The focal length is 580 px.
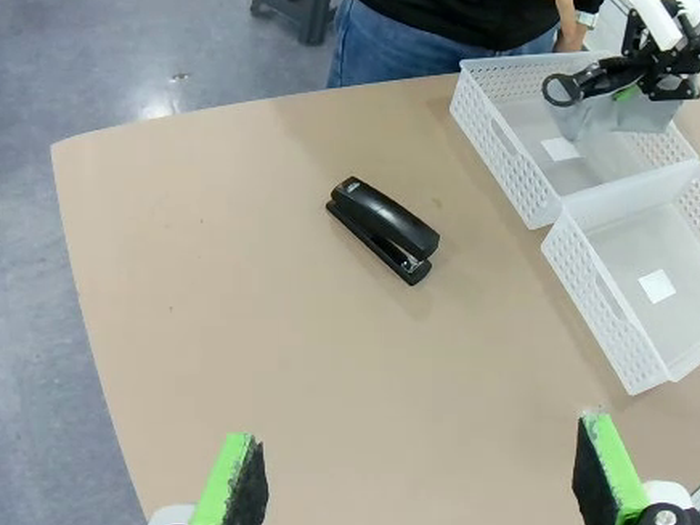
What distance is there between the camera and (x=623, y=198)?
625mm

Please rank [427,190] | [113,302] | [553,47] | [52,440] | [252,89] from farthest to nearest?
1. [252,89]
2. [52,440]
3. [553,47]
4. [427,190]
5. [113,302]

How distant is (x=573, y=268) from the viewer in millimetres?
570

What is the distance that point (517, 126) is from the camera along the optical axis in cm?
71.1

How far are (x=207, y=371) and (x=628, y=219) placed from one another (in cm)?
53.8

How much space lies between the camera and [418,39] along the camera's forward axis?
0.77 m

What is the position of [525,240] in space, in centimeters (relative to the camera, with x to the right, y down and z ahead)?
(19.5, -2.5, 62.0)

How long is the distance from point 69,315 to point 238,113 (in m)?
1.03

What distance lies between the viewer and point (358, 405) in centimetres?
48.4

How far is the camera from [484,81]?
68.0cm

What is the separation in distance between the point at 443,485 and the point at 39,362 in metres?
1.22

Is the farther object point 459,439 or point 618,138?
point 618,138

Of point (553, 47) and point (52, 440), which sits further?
point (52, 440)

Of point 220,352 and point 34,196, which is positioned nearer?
point 220,352

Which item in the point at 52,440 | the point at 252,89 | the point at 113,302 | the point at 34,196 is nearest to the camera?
the point at 113,302

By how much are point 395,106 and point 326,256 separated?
23.8 centimetres

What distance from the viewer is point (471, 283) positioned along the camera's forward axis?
1.882ft

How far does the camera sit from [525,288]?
0.59 meters

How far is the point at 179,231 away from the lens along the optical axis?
0.53m

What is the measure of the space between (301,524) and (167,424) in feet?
0.43

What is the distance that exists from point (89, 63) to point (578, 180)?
1.79 m

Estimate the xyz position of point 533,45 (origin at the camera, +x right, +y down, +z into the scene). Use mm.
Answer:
(275, -332, 807)

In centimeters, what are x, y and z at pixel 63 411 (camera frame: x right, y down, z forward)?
(-70.7, 35.9, 127.1)
